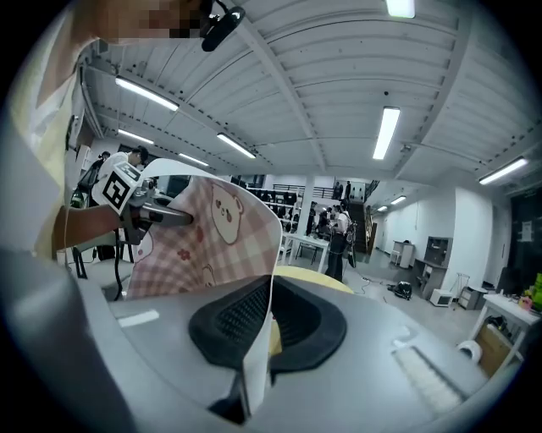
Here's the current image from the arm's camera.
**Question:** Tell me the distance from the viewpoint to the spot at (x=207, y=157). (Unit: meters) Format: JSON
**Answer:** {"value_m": 4.79}

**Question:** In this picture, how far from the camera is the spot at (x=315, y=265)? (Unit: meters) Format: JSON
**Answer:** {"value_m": 3.11}

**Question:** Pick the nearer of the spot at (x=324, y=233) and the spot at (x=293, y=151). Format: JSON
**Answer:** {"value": "spot at (x=293, y=151)"}

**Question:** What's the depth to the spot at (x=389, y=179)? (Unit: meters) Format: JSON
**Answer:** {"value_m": 2.75}

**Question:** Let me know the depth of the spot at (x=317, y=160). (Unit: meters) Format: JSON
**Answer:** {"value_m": 3.53}

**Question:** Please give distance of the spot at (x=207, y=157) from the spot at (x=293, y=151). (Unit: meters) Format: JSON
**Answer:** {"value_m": 3.67}

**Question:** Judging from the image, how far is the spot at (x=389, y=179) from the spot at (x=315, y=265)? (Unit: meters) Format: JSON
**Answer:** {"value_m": 3.16}

